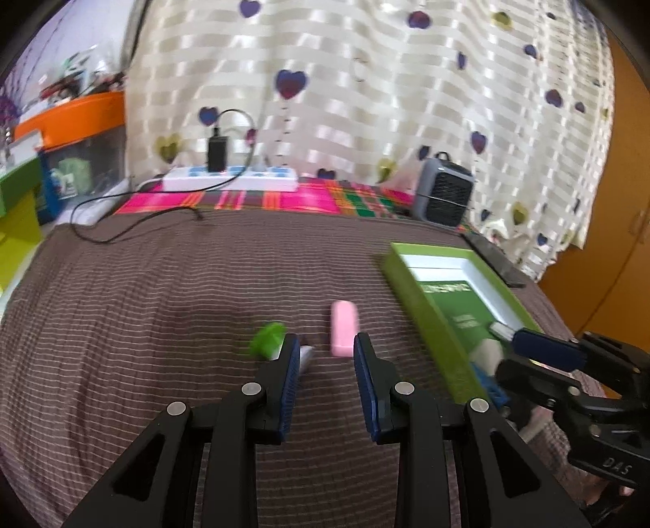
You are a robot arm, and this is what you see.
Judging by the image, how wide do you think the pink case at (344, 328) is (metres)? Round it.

0.02 metres

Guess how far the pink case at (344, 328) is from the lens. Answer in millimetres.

187 millimetres

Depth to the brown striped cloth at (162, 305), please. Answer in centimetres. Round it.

19 centimetres

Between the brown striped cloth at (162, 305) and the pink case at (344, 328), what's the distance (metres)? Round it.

0.16 metres

